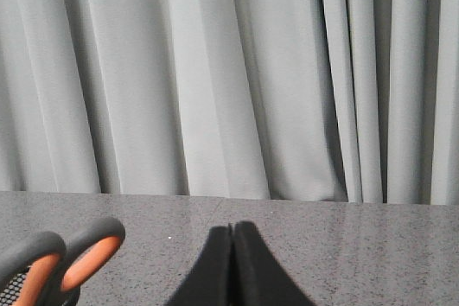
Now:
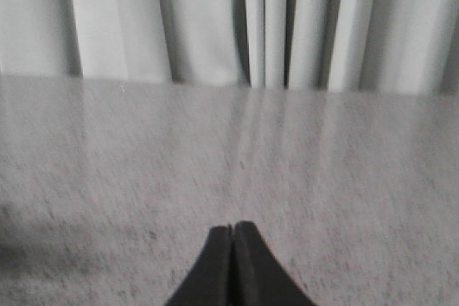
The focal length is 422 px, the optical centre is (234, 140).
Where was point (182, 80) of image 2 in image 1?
[280, 197]
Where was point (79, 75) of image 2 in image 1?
[185, 195]
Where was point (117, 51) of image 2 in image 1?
[220, 174]
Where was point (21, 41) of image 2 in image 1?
[139, 169]
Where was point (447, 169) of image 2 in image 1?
out of view
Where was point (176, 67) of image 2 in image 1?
[274, 185]
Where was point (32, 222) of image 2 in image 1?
out of view
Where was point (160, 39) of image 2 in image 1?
[258, 162]
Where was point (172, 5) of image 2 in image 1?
[269, 130]
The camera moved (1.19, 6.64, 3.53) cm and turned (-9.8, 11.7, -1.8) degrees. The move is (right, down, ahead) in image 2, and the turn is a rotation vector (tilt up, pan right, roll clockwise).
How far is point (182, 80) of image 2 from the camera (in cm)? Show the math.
In image 1: (280, 197)
Lens distortion: small
Without the rotation = (280, 197) rotated by (9.8, -11.7, 1.8) degrees = (193, 124)
Parallax in y = 124 - 80 = 44 px
Pixels from centre = 124 - 140 = -16 px
Depth = (focal length * move down - pixels from centre * move ahead) / parallax = (422 * 6.64 - (-16) * 3.53) / 44 = (2802.08 - (-56.48)) / 44 = 2858.56 / 44 = 65.0 cm
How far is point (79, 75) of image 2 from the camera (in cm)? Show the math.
In image 1: (185, 195)
Lens distortion: small
Without the rotation = (185, 195) rotated by (9.8, -11.7, 1.8) degrees = (94, 120)
Parallax in y = 120 - 75 = 45 px
Pixels from centre = 120 - 140 = -20 px
Depth = (focal length * move down - pixels from centre * move ahead) / parallax = (422 * 6.64 - (-20) * 3.53) / 45 = (2802.08 - (-70.6)) / 45 = 2872.68 / 45 = 63.8 cm
